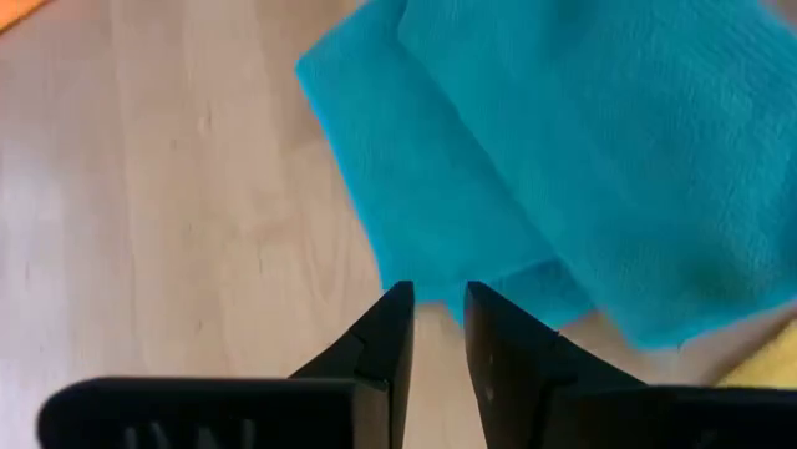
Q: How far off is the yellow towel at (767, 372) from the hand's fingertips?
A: 11cm
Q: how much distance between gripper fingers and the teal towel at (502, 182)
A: 6cm
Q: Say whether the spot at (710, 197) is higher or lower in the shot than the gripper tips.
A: higher
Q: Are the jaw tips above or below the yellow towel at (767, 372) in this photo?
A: above
